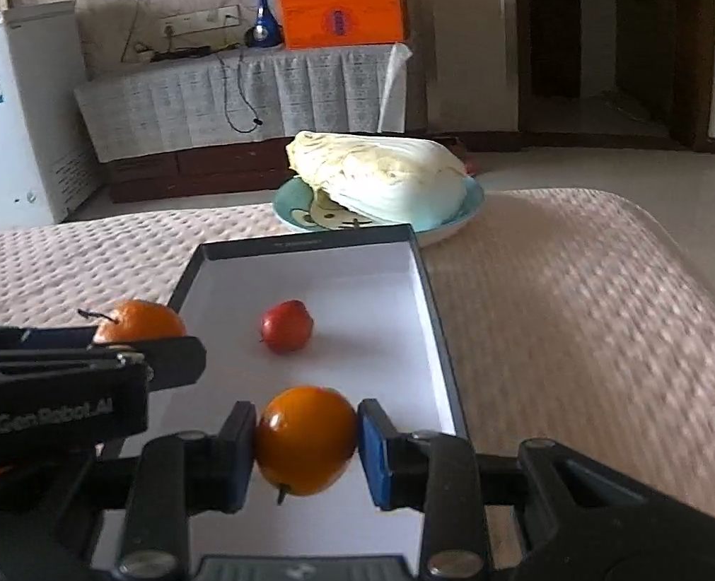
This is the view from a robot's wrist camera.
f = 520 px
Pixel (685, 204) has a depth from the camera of 1726 mm.
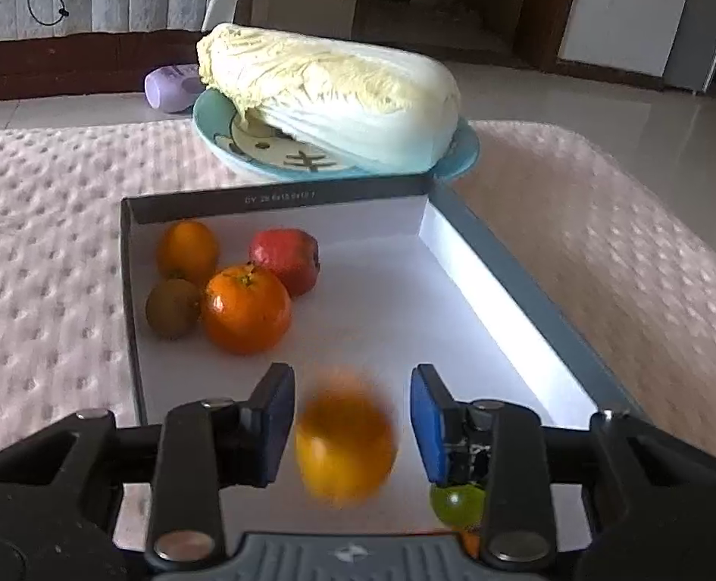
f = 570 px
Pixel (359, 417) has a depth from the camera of 144 mm.
